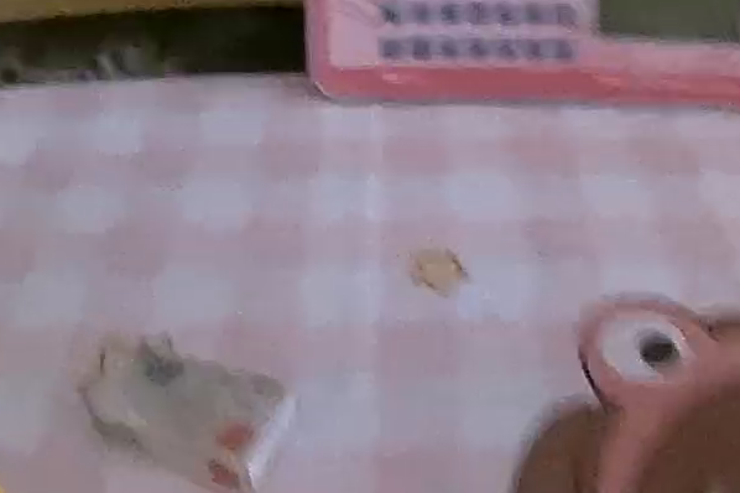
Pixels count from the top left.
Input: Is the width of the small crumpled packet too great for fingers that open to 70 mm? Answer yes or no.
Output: No
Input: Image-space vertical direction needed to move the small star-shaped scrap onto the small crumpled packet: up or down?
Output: Down
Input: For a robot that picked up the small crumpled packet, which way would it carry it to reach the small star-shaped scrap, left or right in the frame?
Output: Right
